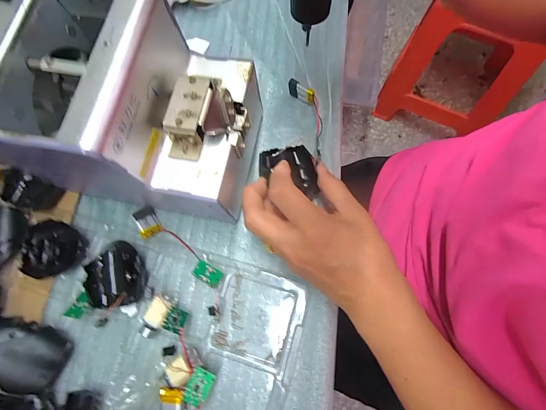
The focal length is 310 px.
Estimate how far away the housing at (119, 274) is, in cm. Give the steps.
Edge pixels: (118, 240), (118, 305)
Actual span ~ 6.0 cm
Span in the image = 305 - 240 = 65 px
Distance = focal length * actual span / span in the image = 310 * 6.0 / 65 = 28.6 cm
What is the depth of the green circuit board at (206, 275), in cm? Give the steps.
Edge pixels: (195, 266), (220, 281)
Actual span ~ 2.7 cm
Span in the image = sqrt((220 - 195)**2 + (281 - 266)**2) = 29 px
Distance = focal length * actual span / span in the image = 310 * 2.7 / 29 = 28.9 cm
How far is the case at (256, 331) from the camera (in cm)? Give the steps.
Edge pixels: (273, 274), (245, 363)
Actual span ~ 8.3 cm
Span in the image = sqrt((273 - 245)**2 + (363 - 274)**2) = 93 px
Distance = focal length * actual span / span in the image = 310 * 8.3 / 93 = 27.7 cm
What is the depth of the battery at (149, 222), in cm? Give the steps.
Edge pixels: (141, 208), (154, 235)
Actual span ~ 3.0 cm
Span in the image = sqrt((154 - 141)**2 + (235 - 208)**2) = 30 px
Distance = focal length * actual span / span in the image = 310 * 3.0 / 30 = 31.0 cm
